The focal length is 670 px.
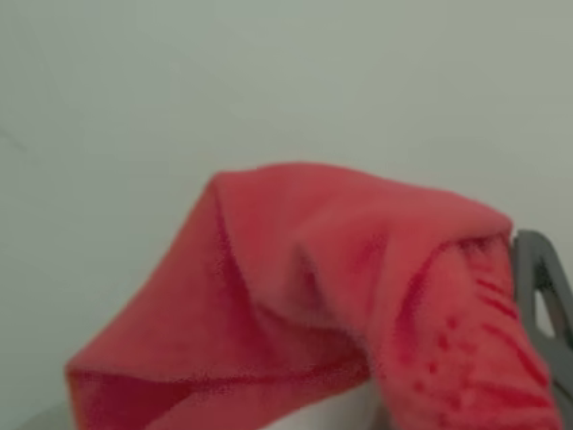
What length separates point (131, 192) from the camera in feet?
1.54

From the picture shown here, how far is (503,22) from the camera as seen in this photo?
0.40m

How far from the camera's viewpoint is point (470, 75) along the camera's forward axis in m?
0.42

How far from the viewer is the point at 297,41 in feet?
1.36

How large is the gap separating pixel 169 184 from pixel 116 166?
31mm

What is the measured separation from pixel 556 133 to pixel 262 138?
0.20 m

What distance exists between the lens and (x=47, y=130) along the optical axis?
0.45 meters

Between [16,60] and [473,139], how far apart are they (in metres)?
0.27

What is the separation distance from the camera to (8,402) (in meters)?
0.56

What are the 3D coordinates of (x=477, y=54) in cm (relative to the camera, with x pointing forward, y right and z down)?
(41.2, 11.8, -10.4)

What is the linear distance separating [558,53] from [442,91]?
82mm

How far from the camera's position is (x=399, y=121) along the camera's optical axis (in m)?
0.44

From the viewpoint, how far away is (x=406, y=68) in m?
0.42

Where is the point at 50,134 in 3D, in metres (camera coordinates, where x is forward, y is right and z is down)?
(0.452, -0.134, -0.048)

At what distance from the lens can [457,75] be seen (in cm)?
41.9

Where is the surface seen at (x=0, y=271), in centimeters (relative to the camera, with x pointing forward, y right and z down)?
(49.9, -17.6, 3.6)

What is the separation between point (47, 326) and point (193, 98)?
198 mm
